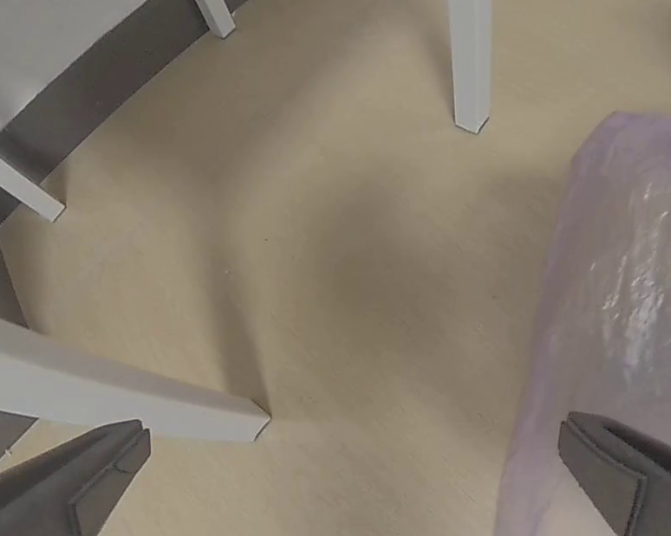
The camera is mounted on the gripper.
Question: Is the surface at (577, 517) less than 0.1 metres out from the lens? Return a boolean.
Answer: False

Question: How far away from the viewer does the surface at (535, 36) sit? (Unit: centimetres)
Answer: About 42.7 centimetres.

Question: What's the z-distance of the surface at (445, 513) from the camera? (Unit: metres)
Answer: About 0.297 metres.

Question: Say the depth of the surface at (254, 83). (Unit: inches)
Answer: About 19.6 inches.

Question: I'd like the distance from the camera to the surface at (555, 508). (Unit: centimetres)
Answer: About 27.8 centimetres.

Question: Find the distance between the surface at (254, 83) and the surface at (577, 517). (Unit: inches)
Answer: About 20.7 inches.

